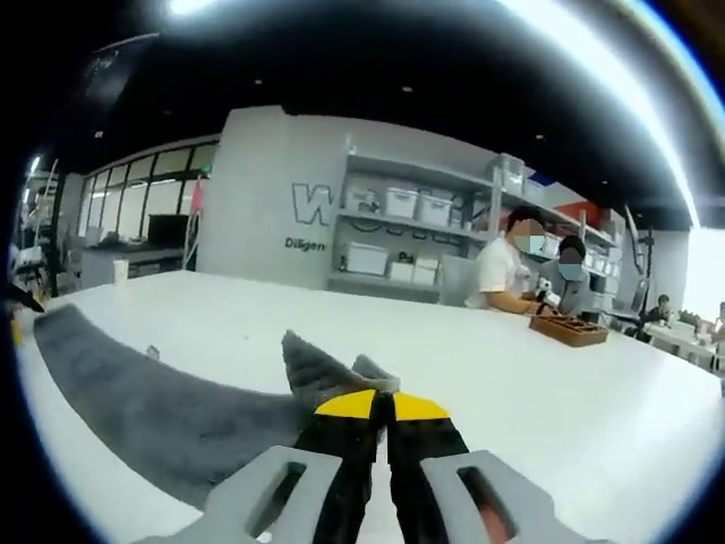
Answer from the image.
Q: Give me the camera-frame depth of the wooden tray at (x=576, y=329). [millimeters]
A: The wooden tray at (x=576, y=329) sits about 641mm away.
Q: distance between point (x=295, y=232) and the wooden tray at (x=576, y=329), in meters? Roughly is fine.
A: About 2.64m, straight-line.
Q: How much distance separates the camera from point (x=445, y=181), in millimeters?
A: Depth: 2337mm.
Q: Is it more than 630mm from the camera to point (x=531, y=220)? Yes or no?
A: yes
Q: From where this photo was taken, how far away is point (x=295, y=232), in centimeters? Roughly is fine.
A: The camera is 257cm from point (x=295, y=232).
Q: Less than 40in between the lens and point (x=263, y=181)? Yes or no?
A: no
